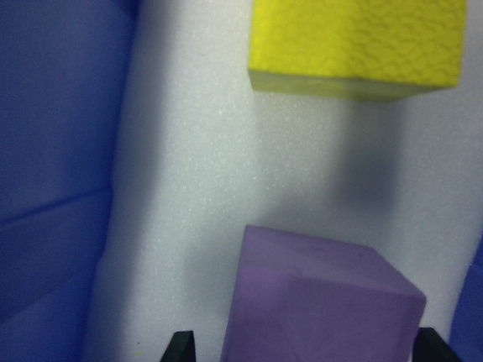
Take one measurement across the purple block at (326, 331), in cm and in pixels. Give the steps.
Real size ≈ 5.7 cm
Edges: (230, 313), (411, 347)
Size in the image = √((411 - 230)² + (347 - 313)²) = 184 px
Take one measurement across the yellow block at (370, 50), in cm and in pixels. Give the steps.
Real size ≈ 5.8 cm
Edges: (249, 50), (462, 50)
Size in the image = 462 - 249 = 213 px
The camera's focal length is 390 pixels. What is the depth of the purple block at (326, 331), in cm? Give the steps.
Depth = focal length · real size / size in the image = 390 · 5.7 / 184 = 12.1 cm
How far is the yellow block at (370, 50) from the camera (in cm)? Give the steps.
Depth = focal length · real size / size in the image = 390 · 5.8 / 213 = 10.6 cm
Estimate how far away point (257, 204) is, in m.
0.17
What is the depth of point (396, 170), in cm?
17.2
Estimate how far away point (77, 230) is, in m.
0.15
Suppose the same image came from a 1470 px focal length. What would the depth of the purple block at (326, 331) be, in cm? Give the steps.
Depth = focal length · real size / size in the image = 1470 · 5.7 / 184 = 45.5 cm
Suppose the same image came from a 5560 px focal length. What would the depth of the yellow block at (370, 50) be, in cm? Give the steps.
Depth = focal length · real size / size in the image = 5560 · 5.8 / 213 = 151.4 cm
